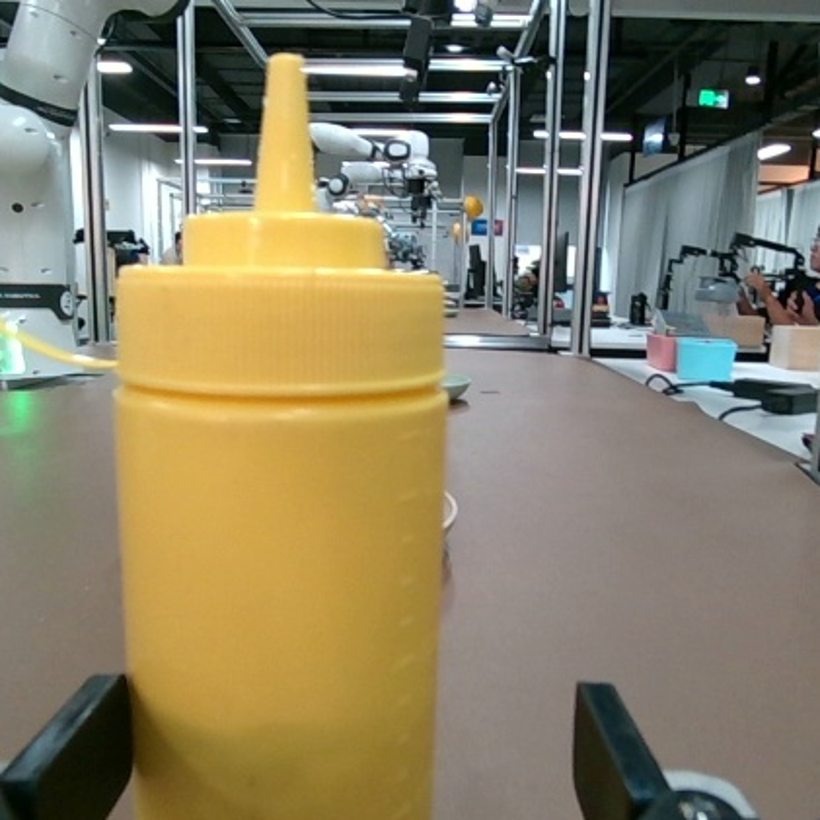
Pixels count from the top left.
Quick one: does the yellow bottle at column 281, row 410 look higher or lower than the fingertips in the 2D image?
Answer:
The yellow bottle at column 281, row 410 is higher in the 2D image.
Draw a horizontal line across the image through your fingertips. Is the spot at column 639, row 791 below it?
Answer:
Yes.
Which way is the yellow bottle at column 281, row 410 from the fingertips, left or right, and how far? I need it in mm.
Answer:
Something like 10mm to the left.
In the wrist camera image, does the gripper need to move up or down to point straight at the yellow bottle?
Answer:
Up in the wrist-cam view.
